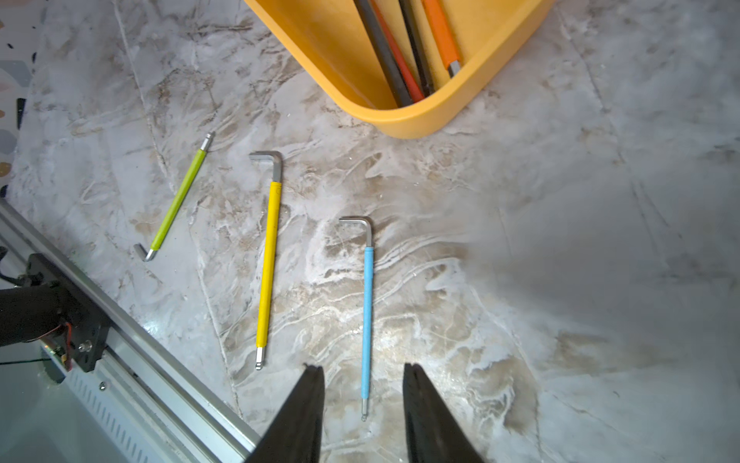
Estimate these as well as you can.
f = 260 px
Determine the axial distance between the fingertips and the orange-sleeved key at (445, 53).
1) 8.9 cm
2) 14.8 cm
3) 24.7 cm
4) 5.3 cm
2
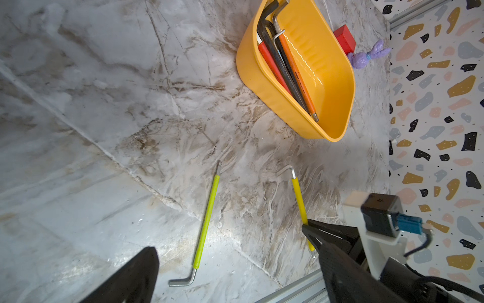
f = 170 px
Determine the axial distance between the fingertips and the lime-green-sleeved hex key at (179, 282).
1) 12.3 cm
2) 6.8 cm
2
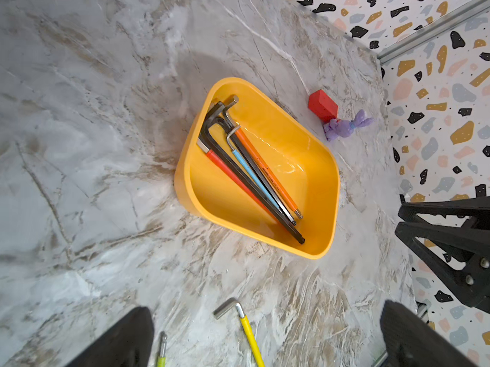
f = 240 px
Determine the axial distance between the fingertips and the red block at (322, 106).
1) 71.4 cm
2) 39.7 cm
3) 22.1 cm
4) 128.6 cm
2
